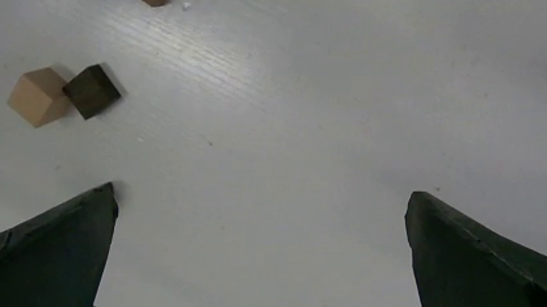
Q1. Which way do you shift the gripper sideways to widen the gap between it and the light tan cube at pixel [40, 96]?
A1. right

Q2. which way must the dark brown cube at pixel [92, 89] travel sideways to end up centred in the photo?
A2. right

